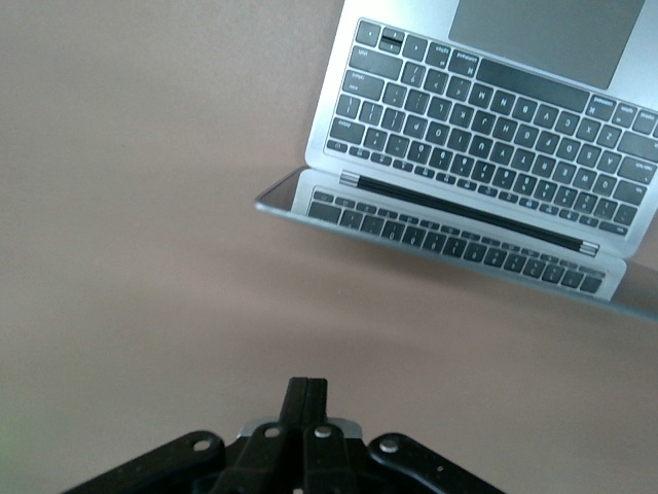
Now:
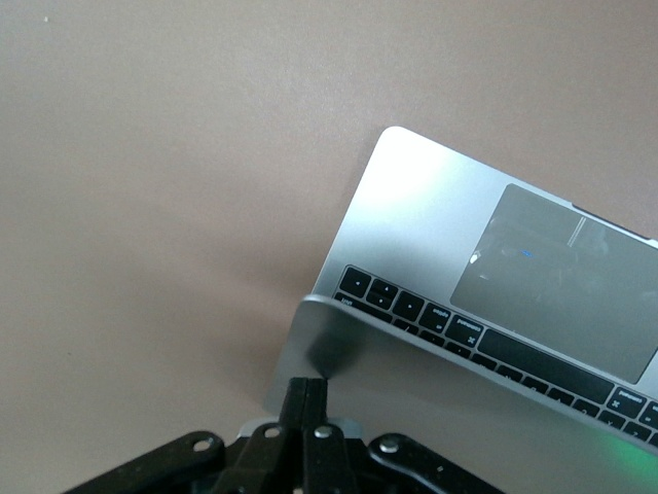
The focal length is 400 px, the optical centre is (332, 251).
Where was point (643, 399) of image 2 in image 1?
[613, 102]
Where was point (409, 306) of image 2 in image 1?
[415, 48]
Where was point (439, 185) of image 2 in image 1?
out of view
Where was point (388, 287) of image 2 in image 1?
[395, 33]
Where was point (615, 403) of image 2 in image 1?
[592, 110]
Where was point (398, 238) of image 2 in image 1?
out of view
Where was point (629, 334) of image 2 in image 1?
[598, 44]
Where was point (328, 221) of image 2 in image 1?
out of view
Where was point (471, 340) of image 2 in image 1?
[470, 71]
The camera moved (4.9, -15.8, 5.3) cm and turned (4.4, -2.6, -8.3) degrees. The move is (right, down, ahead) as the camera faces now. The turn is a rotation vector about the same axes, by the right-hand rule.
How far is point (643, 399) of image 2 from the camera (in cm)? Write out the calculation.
Match in image 1: (613, 102)
Lens distortion: small
Without the rotation = (613, 102) rotated by (-4.4, 2.6, 8.3) degrees = (651, 175)
Parallax in y = 175 - 399 = -224 px
Pixels from centre = 175 - 251 = -76 px
Depth = (focal length × move down - pixels from centre × move ahead) / parallax = (400 × (-15.8) - (-76) × 5.3) / (-224) = (-6320 - (-402.8)) / (-224) = -5917.2 / (-224) = 26.4 cm
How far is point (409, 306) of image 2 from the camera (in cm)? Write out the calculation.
Match in image 1: (415, 48)
Lens distortion: small
Without the rotation = (415, 48) rotated by (-4.4, 2.6, 8.3) degrees = (457, 98)
Parallax in y = 98 - 306 = -208 px
Pixels from centre = 98 - 251 = -153 px
Depth = (focal length × move down - pixels from centre × move ahead) / parallax = (400 × (-15.8) - (-153) × 5.3) / (-208) = (-6320 - (-810.9)) / (-208) = -5509.1 / (-208) = 26.5 cm
